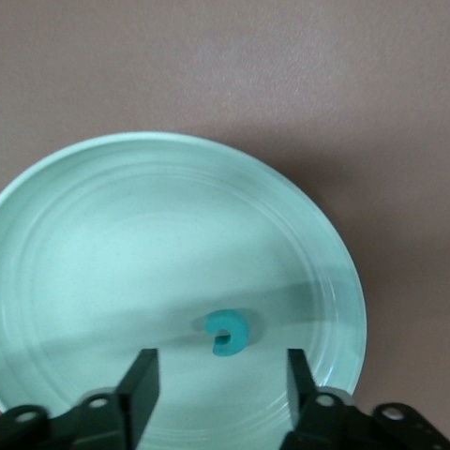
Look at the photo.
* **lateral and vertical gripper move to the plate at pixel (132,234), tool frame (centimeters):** left: 5, up: 6
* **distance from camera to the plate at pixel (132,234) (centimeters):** 18
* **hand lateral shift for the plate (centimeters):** left: 5
